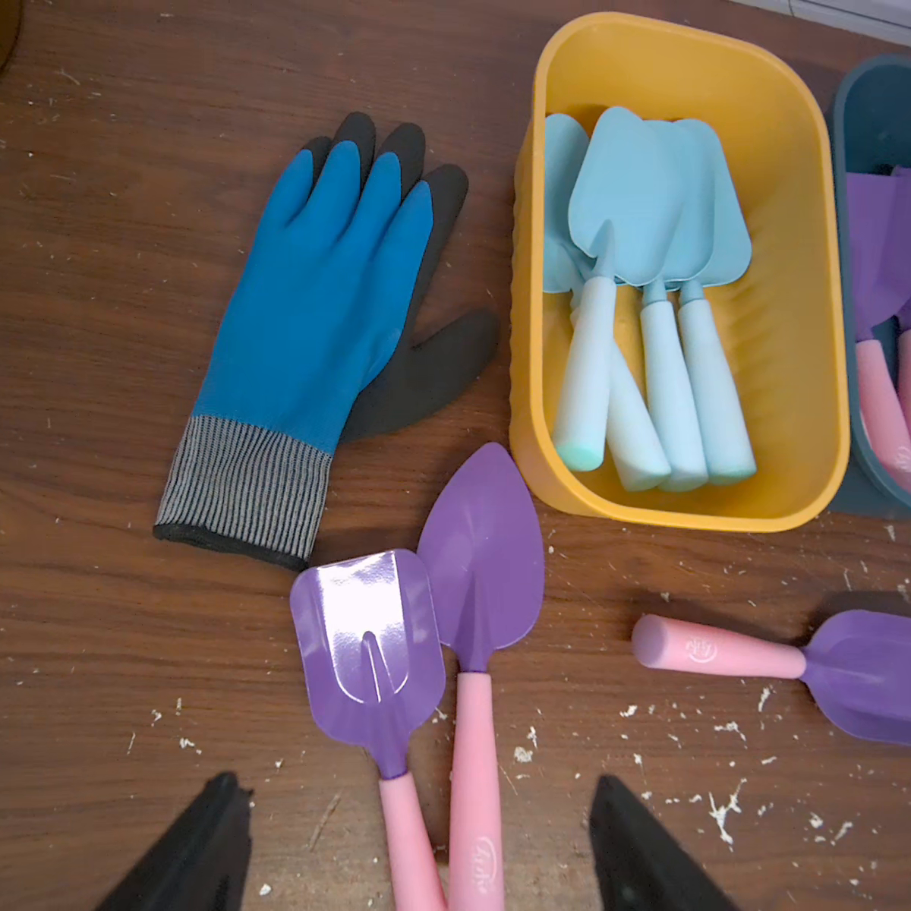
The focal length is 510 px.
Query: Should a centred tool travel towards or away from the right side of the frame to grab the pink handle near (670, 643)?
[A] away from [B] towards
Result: B
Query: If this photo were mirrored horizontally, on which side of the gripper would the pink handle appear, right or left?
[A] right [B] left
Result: B
